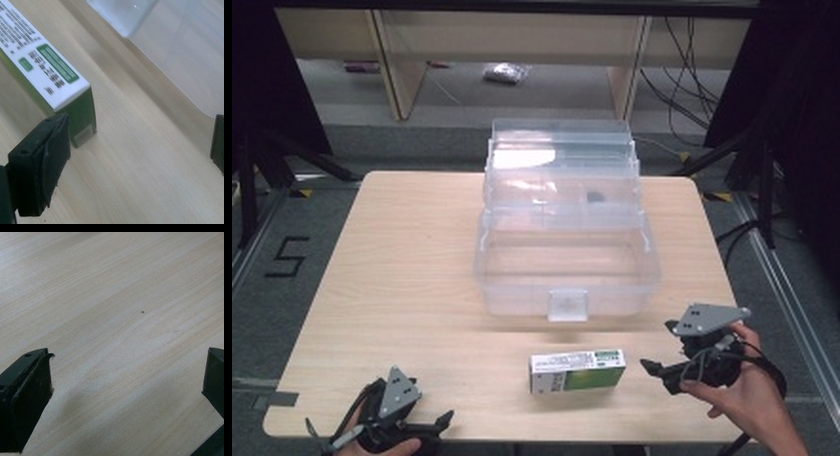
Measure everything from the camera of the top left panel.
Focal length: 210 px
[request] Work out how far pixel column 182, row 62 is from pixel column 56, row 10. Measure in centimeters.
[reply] About 18.3 cm apart.
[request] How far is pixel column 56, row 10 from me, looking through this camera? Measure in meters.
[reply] Approximately 0.283 m.
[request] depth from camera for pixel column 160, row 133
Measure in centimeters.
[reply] Estimated at 22.0 cm.
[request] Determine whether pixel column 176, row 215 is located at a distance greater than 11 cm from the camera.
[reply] Yep.
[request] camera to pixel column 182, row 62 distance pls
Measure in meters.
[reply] It's 0.223 m away.
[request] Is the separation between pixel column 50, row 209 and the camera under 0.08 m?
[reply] Nope.
